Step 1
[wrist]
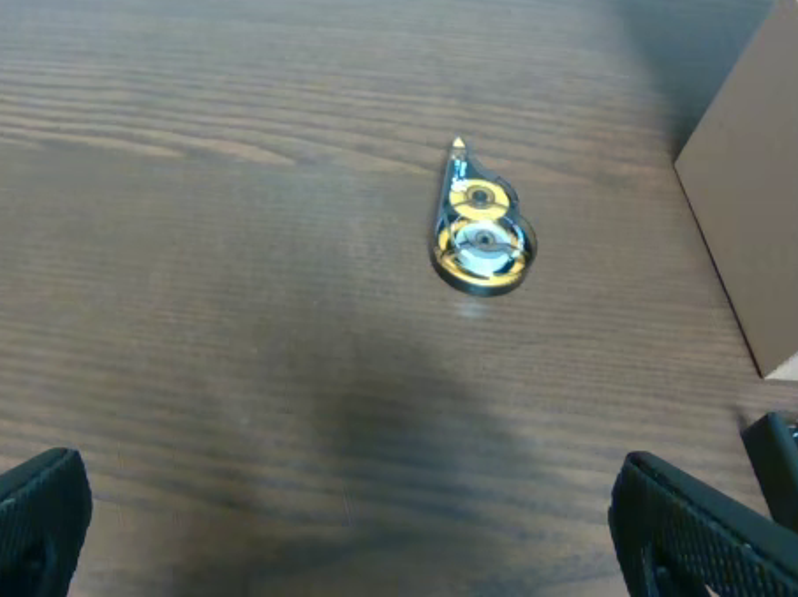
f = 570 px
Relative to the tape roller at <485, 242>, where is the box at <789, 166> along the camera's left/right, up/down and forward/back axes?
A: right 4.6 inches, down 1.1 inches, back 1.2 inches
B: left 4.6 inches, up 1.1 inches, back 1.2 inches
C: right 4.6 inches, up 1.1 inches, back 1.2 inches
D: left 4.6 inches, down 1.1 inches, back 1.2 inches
C
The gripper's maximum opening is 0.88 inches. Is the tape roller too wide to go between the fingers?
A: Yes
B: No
A
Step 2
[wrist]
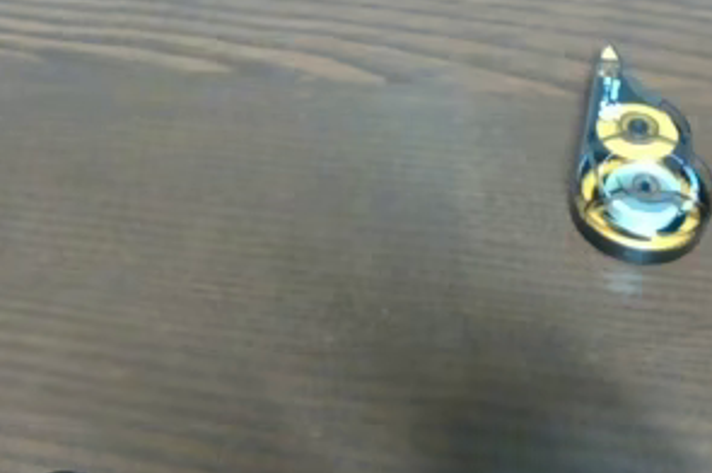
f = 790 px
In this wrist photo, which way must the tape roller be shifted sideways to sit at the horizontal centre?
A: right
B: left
B
